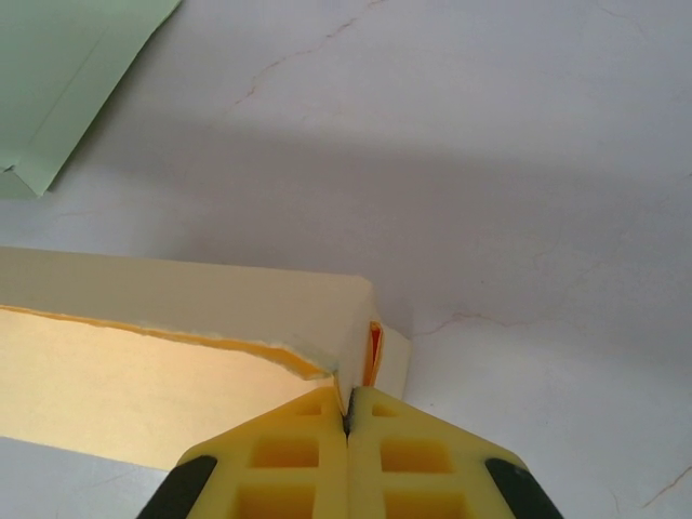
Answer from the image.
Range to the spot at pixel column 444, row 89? Approximately 0.212 m.
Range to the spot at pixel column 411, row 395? Approximately 0.194 m.
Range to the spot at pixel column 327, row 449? Approximately 0.067 m.
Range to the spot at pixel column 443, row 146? Approximately 0.208 m.
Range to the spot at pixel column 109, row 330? Approximately 0.106 m.
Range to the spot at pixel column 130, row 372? Approximately 0.109 m.
